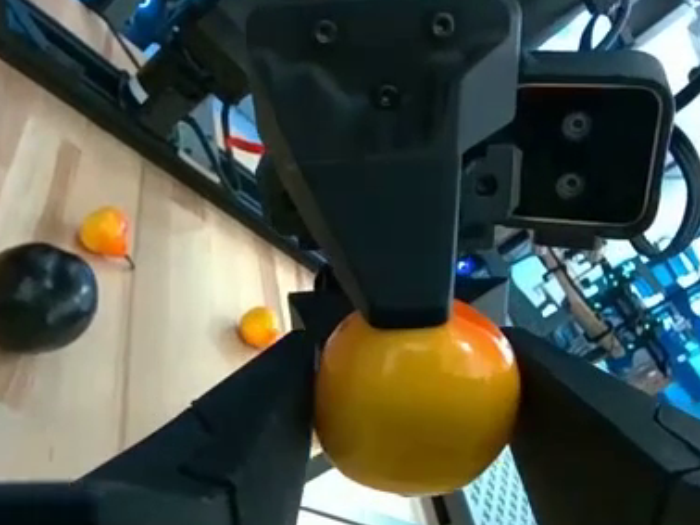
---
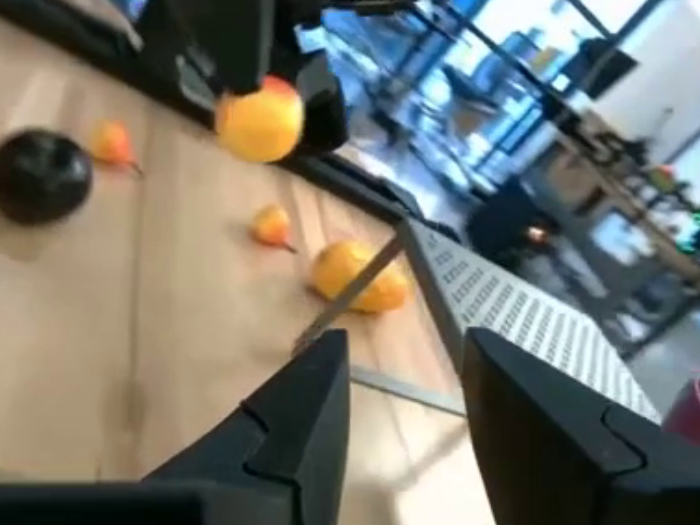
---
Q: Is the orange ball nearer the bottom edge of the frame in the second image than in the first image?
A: no
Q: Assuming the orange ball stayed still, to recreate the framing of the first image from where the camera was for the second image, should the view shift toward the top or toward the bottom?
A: toward the top
